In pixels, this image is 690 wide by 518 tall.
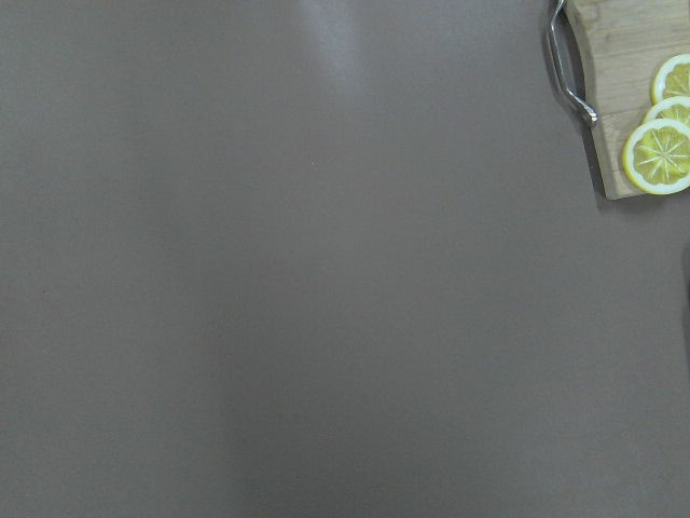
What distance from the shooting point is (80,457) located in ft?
1.239

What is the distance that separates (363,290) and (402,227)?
0.059 meters

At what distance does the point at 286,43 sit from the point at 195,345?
0.814 ft

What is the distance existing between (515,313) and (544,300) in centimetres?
2.5

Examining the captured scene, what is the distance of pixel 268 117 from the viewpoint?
39.6cm

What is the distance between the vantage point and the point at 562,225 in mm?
398

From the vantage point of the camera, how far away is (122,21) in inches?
15.62

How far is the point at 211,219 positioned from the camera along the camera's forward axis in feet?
1.281

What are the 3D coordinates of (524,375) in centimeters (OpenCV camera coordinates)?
(13.9, 8.8, 39.1)

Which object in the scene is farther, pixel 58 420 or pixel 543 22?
pixel 543 22

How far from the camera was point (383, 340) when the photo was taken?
15.33 inches

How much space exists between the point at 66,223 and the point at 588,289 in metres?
0.410

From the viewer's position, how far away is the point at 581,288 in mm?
396

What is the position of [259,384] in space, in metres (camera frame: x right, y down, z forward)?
(-0.066, 0.094, 0.385)

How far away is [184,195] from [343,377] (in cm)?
18.7

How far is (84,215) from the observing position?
15.27 inches

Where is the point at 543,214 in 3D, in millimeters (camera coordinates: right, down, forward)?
(157, -38, 398)

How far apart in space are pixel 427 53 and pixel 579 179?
0.518 ft

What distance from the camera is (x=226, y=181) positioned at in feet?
1.287
